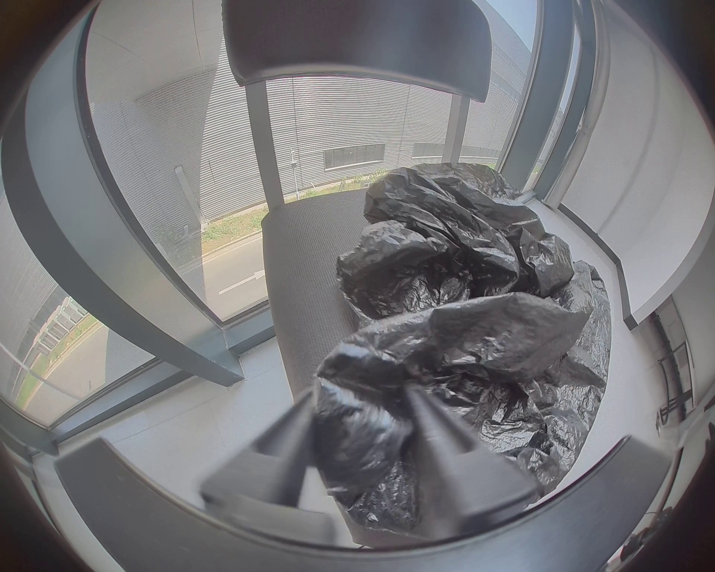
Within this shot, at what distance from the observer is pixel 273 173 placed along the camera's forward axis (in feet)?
0.81

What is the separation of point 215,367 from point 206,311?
0.15 meters

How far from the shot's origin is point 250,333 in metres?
0.52

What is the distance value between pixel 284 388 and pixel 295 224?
46.9cm

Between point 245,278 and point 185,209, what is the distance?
24.3cm

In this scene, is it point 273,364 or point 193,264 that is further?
point 273,364

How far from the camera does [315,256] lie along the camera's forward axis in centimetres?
19.5

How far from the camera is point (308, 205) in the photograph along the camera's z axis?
25.6cm

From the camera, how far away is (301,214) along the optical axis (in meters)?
0.24

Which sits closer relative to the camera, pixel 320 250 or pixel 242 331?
pixel 320 250

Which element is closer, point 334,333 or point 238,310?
point 334,333

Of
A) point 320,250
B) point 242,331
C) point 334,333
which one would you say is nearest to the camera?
point 334,333

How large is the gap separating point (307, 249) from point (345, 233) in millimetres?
48

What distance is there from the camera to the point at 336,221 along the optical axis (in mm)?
232

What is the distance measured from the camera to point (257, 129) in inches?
7.33

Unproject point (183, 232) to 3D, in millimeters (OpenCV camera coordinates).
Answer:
(-349, -108, 297)

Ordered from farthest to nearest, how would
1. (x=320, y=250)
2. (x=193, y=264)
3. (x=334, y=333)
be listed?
(x=193, y=264), (x=320, y=250), (x=334, y=333)

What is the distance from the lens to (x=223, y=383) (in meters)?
0.45

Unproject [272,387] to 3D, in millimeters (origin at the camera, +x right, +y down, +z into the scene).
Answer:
(-243, 291, 489)

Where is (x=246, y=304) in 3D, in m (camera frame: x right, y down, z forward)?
(-0.342, 0.054, 0.545)

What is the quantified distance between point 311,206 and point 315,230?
2.28 inches

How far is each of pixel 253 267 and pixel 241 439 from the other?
0.48 meters

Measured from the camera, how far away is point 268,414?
444 millimetres
